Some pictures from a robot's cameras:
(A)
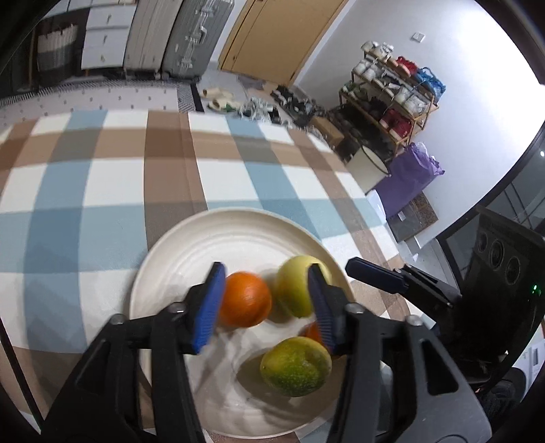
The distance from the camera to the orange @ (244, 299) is 13 cm.
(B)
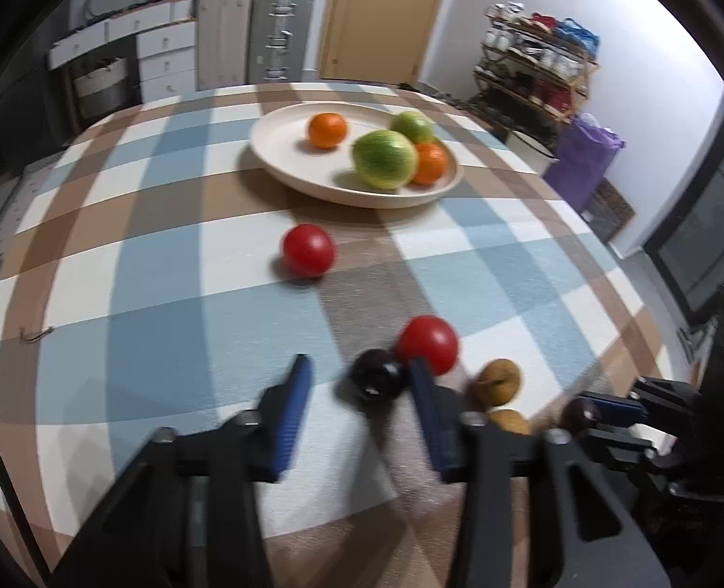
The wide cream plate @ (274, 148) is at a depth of 23 cm.
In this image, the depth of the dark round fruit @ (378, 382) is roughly 12 cm.
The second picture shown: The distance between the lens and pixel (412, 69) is 196 cm.
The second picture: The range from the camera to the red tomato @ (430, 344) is 13 cm.
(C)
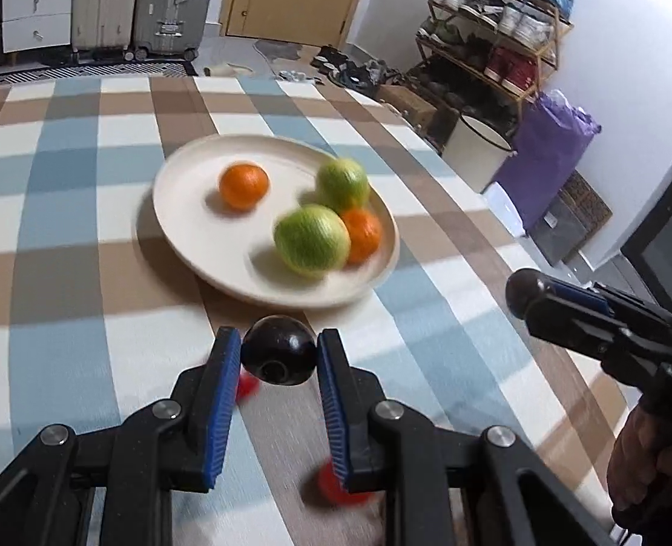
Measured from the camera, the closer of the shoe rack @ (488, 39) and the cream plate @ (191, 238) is the cream plate.
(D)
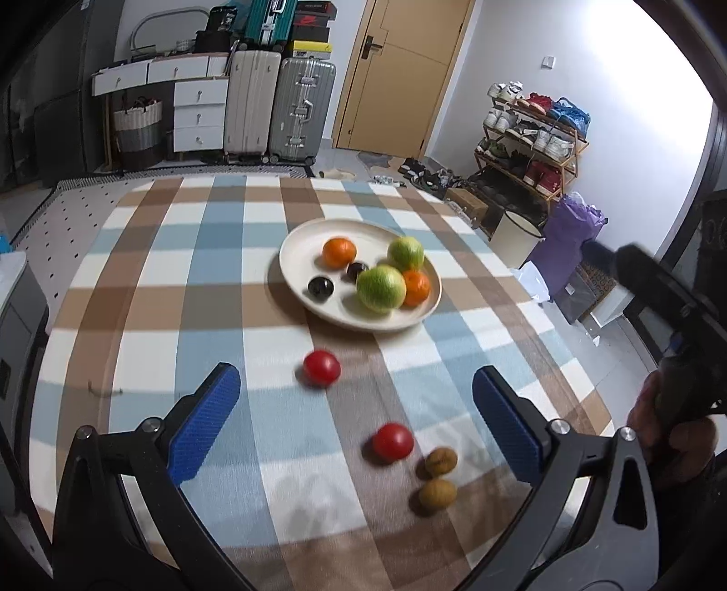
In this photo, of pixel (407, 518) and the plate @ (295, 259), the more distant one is the plate @ (295, 259).
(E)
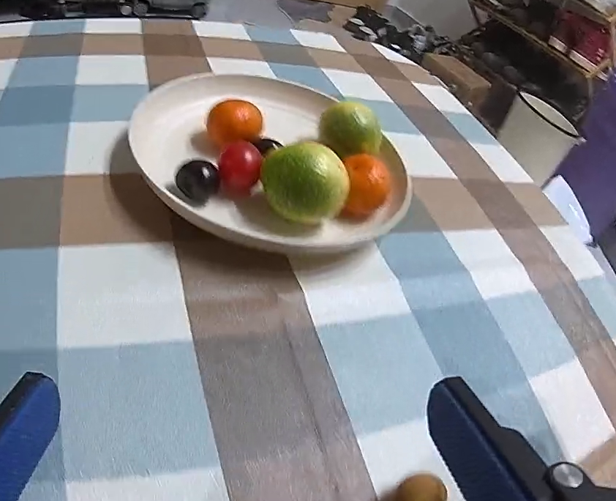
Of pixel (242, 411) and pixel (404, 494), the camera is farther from pixel (242, 411).
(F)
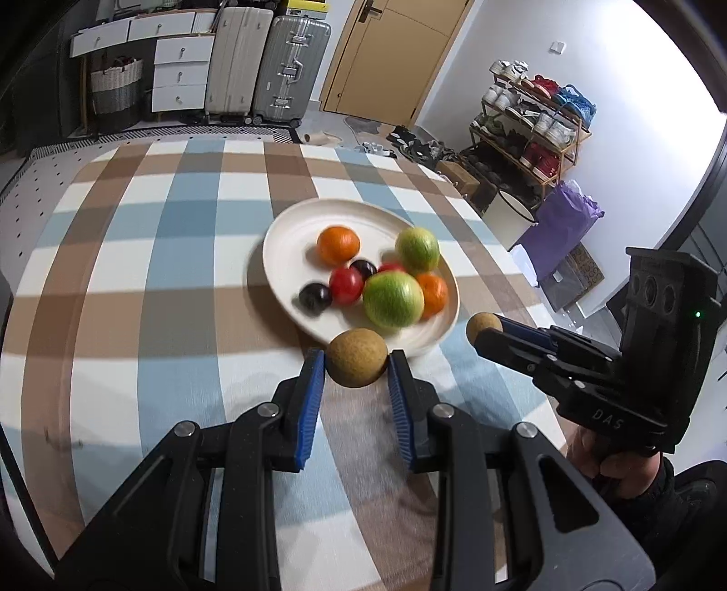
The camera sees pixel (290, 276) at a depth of 25 cm.
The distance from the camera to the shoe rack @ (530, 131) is 112 cm.
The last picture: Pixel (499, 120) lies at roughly 139 cm from the camera.
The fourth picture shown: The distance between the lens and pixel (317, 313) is 26 cm.
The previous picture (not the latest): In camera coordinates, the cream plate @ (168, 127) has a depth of 31 cm.
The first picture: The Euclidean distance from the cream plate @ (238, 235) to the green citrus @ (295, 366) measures 12 cm.
